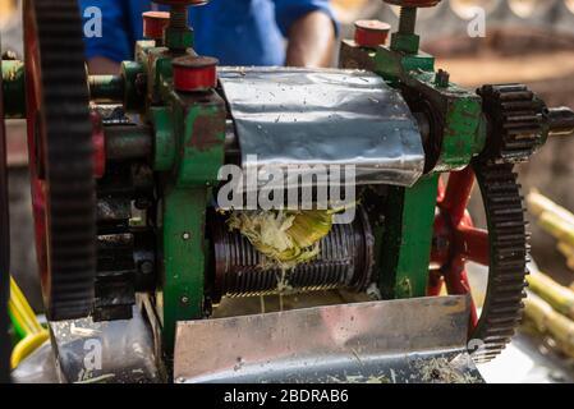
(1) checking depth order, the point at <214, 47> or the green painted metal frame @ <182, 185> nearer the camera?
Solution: The green painted metal frame @ <182, 185> sits closer.
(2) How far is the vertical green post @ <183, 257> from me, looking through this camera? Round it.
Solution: 162 cm.
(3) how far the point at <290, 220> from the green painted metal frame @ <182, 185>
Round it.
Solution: That's roughly 18 cm.
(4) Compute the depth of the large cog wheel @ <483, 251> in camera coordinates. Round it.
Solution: I'd say 177 cm.
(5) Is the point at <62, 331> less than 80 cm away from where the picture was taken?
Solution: no
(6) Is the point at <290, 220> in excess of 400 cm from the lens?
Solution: no
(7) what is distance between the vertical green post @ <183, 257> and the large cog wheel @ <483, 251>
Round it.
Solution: My estimate is 44 cm.
